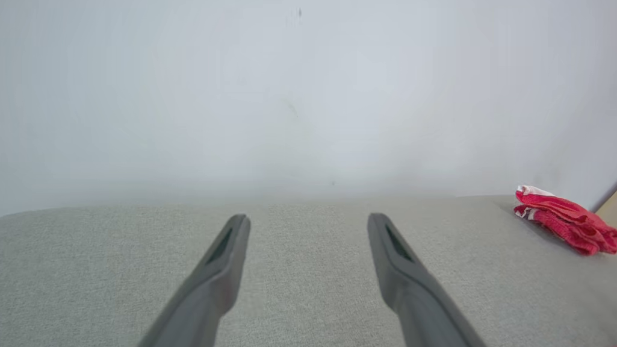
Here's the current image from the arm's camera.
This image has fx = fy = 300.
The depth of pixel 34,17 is 37.0 centimeters.
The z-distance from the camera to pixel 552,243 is 49.8 centimeters.
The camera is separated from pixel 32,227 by 33.6 centimeters.
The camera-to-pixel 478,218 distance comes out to 51.9 centimeters.
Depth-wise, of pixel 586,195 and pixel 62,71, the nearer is pixel 62,71.
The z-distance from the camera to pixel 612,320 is 37.3 centimeters.
